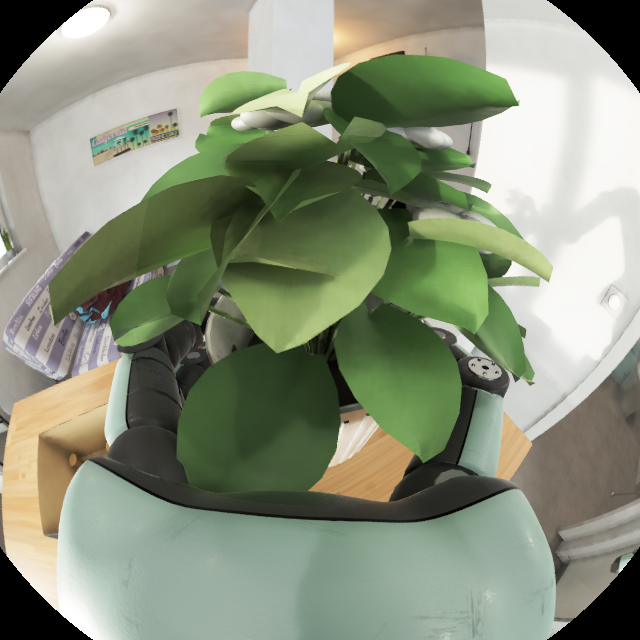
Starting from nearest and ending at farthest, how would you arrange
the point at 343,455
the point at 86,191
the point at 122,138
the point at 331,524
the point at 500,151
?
the point at 331,524
the point at 343,455
the point at 500,151
the point at 122,138
the point at 86,191

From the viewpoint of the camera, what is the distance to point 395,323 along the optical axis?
6.2cm

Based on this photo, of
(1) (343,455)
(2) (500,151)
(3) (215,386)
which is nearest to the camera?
(3) (215,386)

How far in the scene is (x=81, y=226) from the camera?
163.4cm

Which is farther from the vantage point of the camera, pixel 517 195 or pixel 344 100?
pixel 517 195

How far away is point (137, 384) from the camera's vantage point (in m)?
0.053

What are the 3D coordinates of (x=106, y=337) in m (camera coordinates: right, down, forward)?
(-1.470, 0.121, 1.157)

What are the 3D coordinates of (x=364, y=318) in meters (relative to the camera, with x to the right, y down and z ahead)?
(0.012, 0.000, 0.062)

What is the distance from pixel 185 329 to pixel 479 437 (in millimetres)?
131

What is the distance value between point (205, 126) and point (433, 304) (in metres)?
3.105

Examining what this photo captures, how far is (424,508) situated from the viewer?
0.095 ft

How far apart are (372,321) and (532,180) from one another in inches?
37.41

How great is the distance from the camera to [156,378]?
0.060 meters

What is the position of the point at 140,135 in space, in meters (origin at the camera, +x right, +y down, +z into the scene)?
(-1.951, -2.005, 1.465)

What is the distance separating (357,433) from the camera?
114 millimetres

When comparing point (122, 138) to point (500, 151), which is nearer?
point (500, 151)

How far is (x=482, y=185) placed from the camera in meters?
0.069

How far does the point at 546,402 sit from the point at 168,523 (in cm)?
119.9

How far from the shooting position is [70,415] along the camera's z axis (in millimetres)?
305

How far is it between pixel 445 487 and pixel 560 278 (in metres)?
0.953

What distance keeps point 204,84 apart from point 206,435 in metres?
3.232

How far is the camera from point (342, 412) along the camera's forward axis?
86 millimetres

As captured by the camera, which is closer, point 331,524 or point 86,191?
point 331,524
